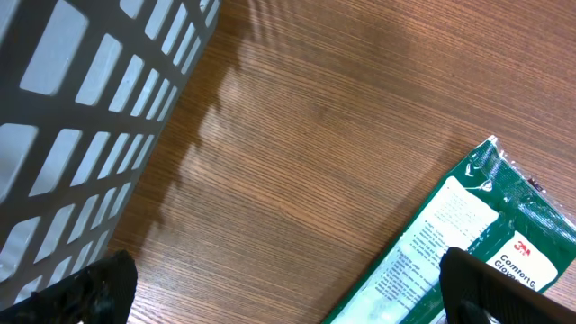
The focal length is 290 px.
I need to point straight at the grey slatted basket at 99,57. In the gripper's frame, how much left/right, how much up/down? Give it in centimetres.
You'd move 6.5 centimetres left and 6.1 centimetres up.
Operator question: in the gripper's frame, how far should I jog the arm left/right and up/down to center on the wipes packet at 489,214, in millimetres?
The gripper should go 172 millimetres right and 77 millimetres down.
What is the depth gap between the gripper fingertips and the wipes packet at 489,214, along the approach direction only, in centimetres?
Roughly 13.3 centimetres ahead of the tips.
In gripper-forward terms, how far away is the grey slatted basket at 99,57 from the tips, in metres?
The grey slatted basket at 99,57: 0.036 metres.
